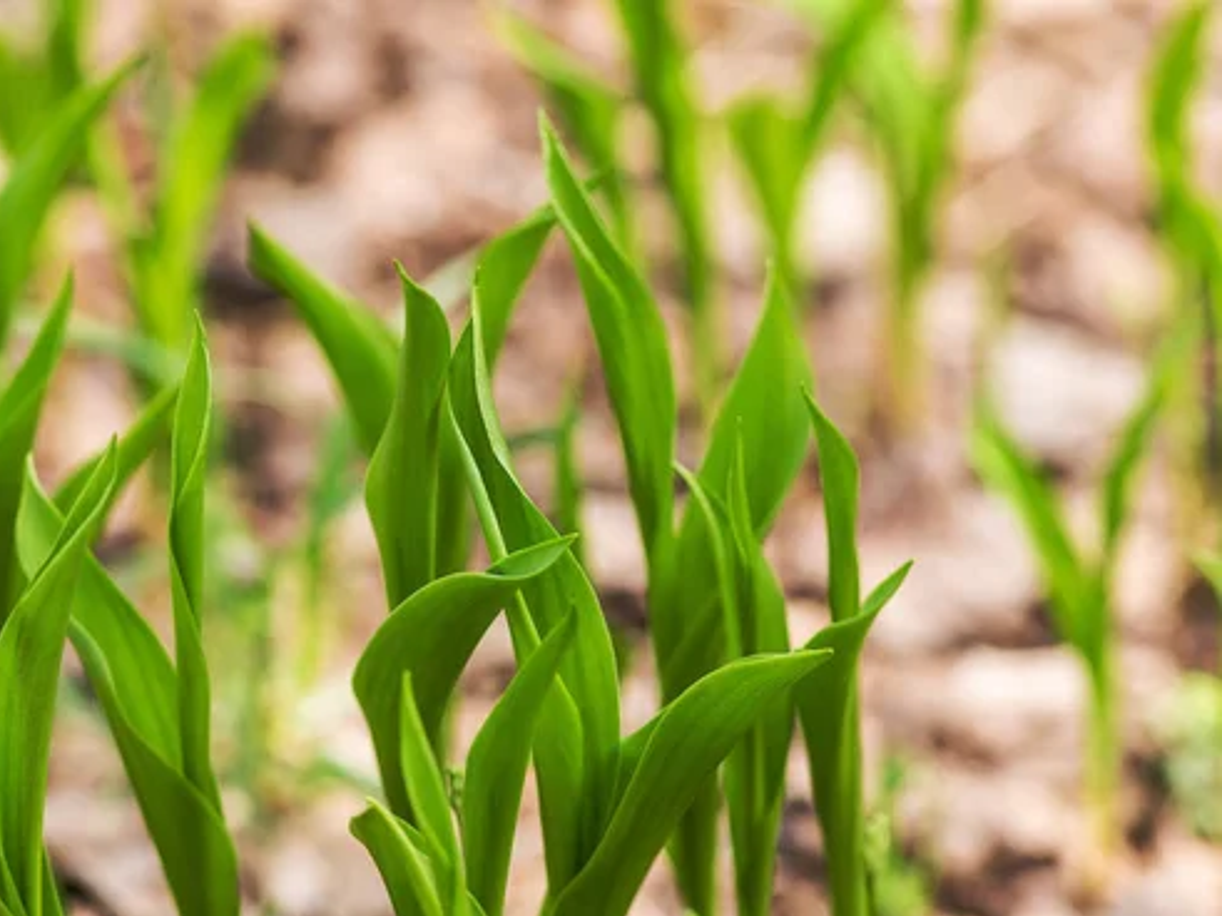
What's the distance to the narrow green leaf at (623, 347) from the camera position? (Unit: centimetres) Just the number.
46.2
What's the distance to the broad green leaf at (546, 606) from the camera position? (Unit: centimetres) Just the number.
44.1
What's the distance to the green sprout at (1081, 568) from the camera position? (Unit: centimetres) Just the number.
54.5
What's the distance to the point at (1205, 802) from the camera position? (Unit: centimetres) Just the number.
60.3
What's the distance to the point at (690, 591) from the camera position? (Unit: centimetres) Just the number.
46.6
What's the distance to the point at (8, 797) from the camera position? (Unit: centimetres) Just the number.
43.0
